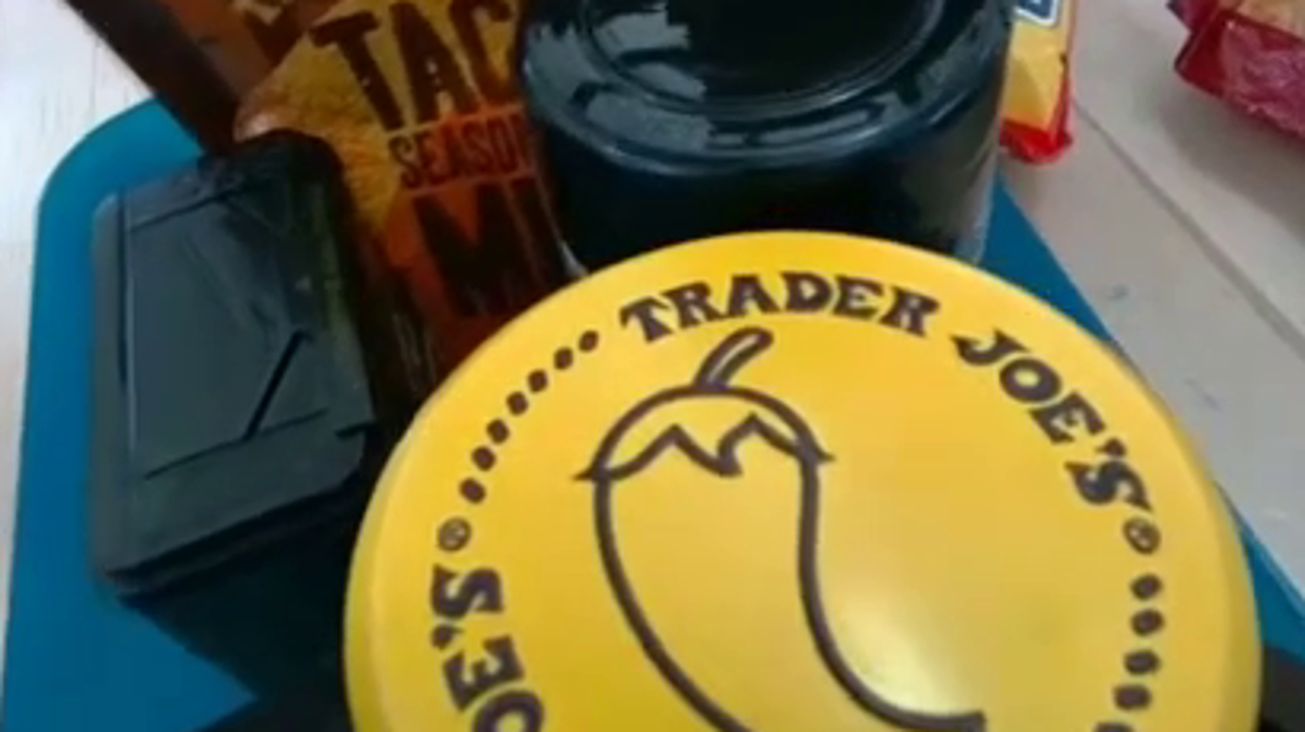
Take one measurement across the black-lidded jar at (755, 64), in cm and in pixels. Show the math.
Actual size ≈ 4.0 cm
Edge pixels: (516, 72), (1006, 56)
Apparent size = √((1006 − 516)² + (72 − 56)²) = 490 px
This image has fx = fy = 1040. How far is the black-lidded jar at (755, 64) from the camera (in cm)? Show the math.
Distance = focal length × actual size ÷ apparent size = 1040 × 4.0 ÷ 490 = 8.5 cm
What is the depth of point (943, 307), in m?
0.070
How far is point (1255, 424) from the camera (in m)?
0.182
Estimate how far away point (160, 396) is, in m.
0.107
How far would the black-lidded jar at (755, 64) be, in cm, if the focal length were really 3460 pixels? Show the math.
Distance = focal length × actual size ÷ apparent size = 3460 × 4.0 ÷ 490 = 28.2 cm
